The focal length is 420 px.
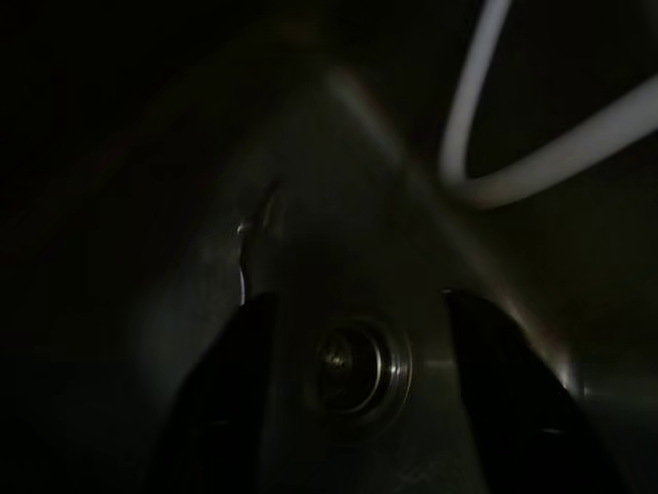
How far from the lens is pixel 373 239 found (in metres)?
0.350

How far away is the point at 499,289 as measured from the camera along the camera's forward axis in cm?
38.8

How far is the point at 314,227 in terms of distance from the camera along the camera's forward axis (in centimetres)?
32.5

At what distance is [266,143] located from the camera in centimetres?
31.4

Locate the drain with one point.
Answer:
(356, 364)

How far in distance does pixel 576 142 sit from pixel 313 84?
0.243m

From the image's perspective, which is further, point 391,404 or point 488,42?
point 391,404

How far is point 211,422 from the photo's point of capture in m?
0.067

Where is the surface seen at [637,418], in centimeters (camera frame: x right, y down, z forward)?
(27.0, 16.5, 36.0)

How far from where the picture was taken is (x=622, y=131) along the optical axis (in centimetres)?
10.8

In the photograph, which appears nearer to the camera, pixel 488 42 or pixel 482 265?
pixel 488 42

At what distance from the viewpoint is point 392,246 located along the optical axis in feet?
1.171

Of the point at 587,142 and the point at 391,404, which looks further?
the point at 391,404

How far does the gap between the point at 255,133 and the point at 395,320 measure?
191 mm

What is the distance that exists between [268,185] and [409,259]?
14.0cm

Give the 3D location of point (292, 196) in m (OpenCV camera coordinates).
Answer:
(-0.030, -0.028, 0.319)

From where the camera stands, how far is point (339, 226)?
0.336 m

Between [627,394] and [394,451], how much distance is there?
0.217 m
